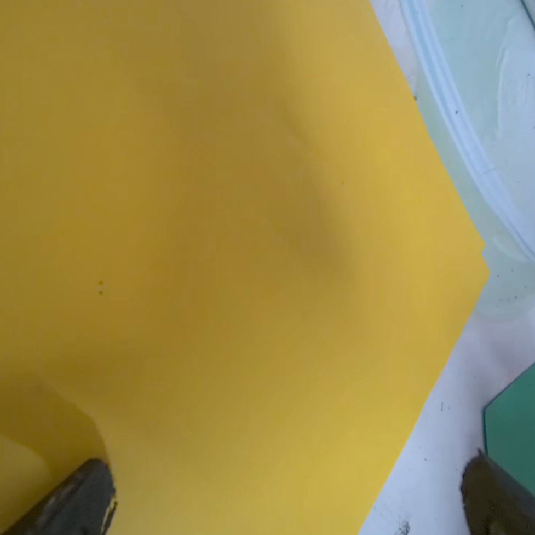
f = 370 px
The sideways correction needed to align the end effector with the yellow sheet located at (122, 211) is 44 mm to the left.
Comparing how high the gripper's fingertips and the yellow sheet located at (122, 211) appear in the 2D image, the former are lower.
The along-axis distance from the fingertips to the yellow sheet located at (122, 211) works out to 30 mm.
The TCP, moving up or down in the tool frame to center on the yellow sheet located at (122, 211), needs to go 58 mm up.
